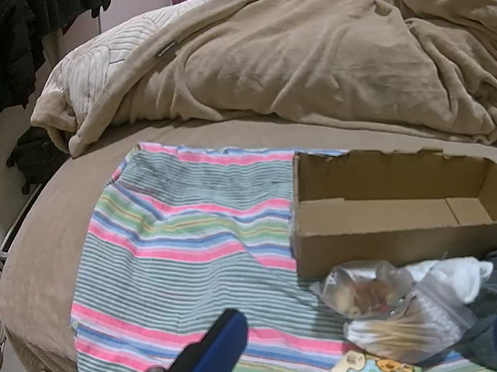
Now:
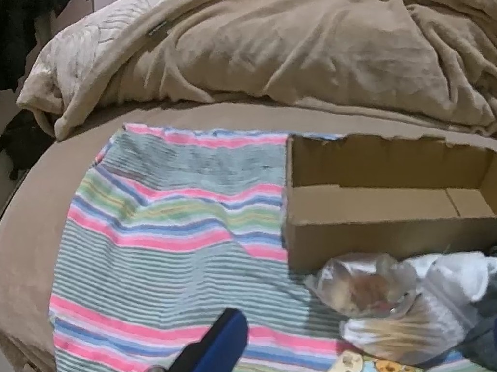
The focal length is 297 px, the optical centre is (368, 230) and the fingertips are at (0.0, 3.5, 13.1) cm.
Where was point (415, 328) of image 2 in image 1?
[412, 328]
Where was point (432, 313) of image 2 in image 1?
[426, 313]
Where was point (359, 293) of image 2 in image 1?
[361, 297]
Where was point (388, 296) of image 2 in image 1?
[388, 299]
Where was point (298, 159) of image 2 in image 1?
[304, 175]
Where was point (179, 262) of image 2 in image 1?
[195, 272]
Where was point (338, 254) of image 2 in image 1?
[341, 262]
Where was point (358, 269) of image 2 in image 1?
[360, 275]
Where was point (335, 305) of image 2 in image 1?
[339, 308]
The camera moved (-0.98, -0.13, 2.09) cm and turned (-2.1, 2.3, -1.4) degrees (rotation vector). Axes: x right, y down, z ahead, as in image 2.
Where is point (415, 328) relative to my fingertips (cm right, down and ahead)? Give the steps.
In image 1: (412, 328)
Lens distortion: small
Corrected for the turn = (412, 328) rotated by (2.1, -2.3, 1.4) degrees = (397, 316)
Shift in x = 397 - 415 = -18 px
Pixels from centre = 397 - 368 = 29 px
Depth = (focal length * move right - pixels from centre * move ahead) / shift = (297 * (-0.98) - 29 * 2.09) / (-18) = (-291.06 - 60.61) / (-18) = -351.67 / (-18) = 19.5 cm
Right of the camera: about 3.3 cm
Down from the camera: about 6.8 cm
From the fingertips = (right, down, depth) - fingertips = (3.3, 6.8, 19.5) - (0.0, 3.5, 13.1) = (3.3, 3.3, 6.4) cm
Between the fingers? no
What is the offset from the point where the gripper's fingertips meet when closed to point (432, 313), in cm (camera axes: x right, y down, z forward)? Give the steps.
In image 1: (426, 313)
Lens distortion: small
Corrected for the turn = (426, 313) rotated by (2.1, -2.3, 1.4) degrees = (411, 302)
Shift in x = 411 - 432 = -21 px
Pixels from centre = 411 - 368 = 43 px
Depth = (focal length * move right - pixels from centre * move ahead) / shift = (297 * (-0.98) - 43 * 2.09) / (-21) = (-291.06 - 89.87) / (-21) = -380.93 / (-21) = 18.1 cm
Right of the camera: about 4.1 cm
Down from the camera: about 5.3 cm
From the fingertips = (right, down, depth) - fingertips = (4.1, 5.3, 18.1) - (0.0, 3.5, 13.1) = (4.1, 1.8, 5.0) cm
Between the fingers? no
